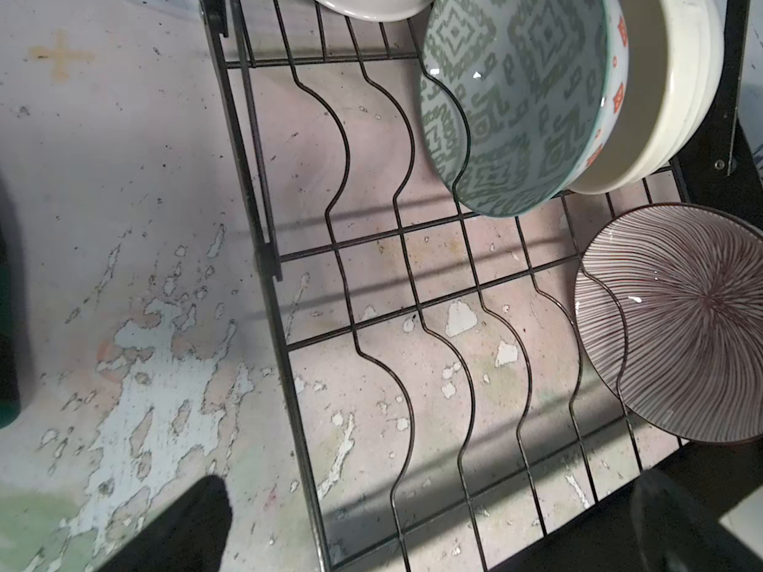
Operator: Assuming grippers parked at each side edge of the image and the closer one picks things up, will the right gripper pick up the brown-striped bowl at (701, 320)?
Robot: yes
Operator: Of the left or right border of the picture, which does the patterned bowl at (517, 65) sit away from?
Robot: left
